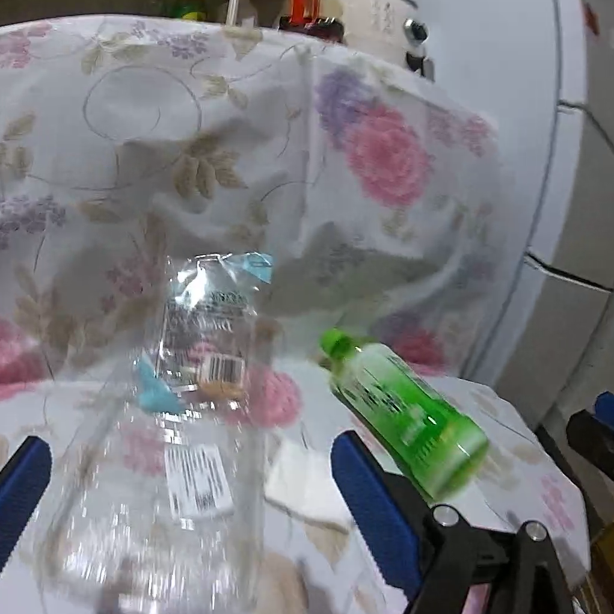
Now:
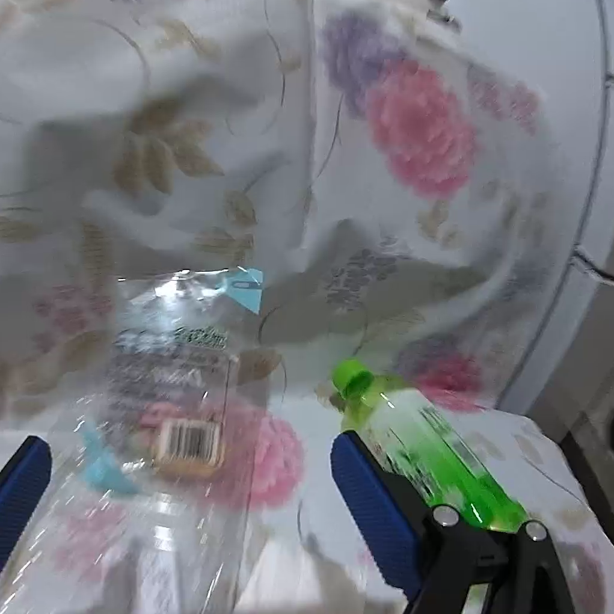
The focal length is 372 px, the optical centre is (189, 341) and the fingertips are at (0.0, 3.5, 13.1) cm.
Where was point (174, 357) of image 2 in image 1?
[211, 311]
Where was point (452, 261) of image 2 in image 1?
[410, 254]
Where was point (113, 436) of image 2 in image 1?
[167, 367]
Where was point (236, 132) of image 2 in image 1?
[256, 159]
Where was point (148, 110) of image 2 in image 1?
[199, 141]
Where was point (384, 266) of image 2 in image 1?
[357, 257]
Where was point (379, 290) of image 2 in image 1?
[354, 275]
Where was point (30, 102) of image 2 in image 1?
[120, 125]
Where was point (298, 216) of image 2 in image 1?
[296, 218]
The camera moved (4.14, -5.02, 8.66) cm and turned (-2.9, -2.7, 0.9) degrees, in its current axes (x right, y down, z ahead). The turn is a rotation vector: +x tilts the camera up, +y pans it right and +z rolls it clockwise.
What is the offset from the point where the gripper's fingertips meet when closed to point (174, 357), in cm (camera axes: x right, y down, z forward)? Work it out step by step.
Match in image 1: (211, 311)
Lens distortion: small
With the camera's turn undone = (211, 311) rotated by (2.9, 2.7, -0.9) degrees = (228, 291)
Parallax in y = 291 − 357 = -66 px
Pixels from centre = 291 − 341 = -50 px
Depth = (focal length × move down − pixels from centre × move ahead) ÷ parallax = (372 × (-5.02) − (-50) × 8.66) ÷ (-66) = (-1867.44 − (-433)) ÷ (-66) = -1434.44 ÷ (-66) = 21.7 cm
Right of the camera = (x − centre x) × depth ÷ focal length = (174 − 189) × 21.7 ÷ 372 = -0.9 cm
Down from the camera = (y − centre y) × depth ÷ focal length = (357 − 341) × 21.7 ÷ 372 = 0.9 cm
From the fingertips = (right, down, depth) − fingertips = (-0.9, 0.9, 21.7) − (0.0, 3.5, 13.1) = (-0.9, -2.6, 8.6) cm
Between the fingers? no
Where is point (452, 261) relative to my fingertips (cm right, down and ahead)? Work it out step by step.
Match in image 1: (410, 254)
Lens distortion: too large to triangulate
Depth ≈ 23.6 cm
Right of the camera ≈ 20.8 cm
Down from the camera ≈ -6.4 cm
From the fingertips = (right, down, depth) − fingertips = (20.8, -6.4, 23.6) − (0.0, 3.5, 13.1) = (20.8, -9.9, 10.5) cm
Between the fingers? no
